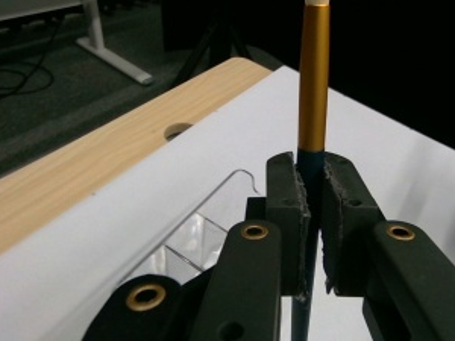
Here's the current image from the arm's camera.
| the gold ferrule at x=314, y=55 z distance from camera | 0.087 m |
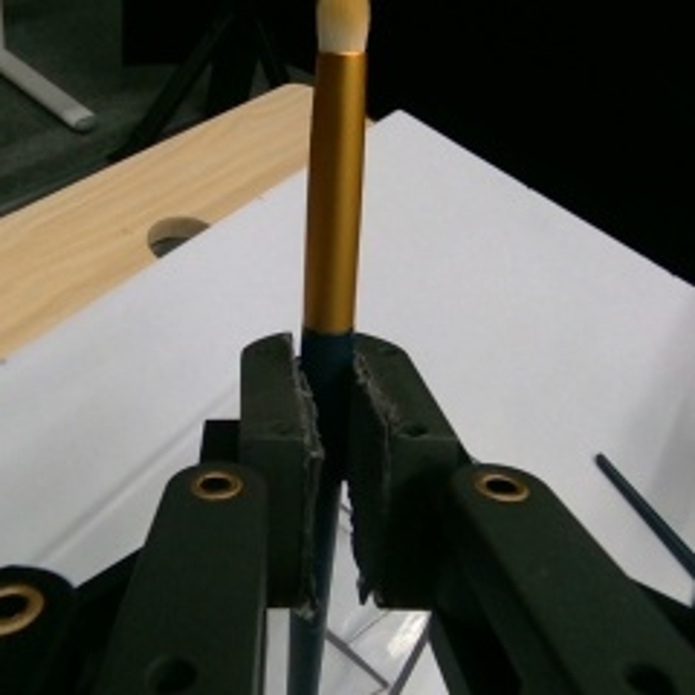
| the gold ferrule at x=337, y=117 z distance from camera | 0.086 m |
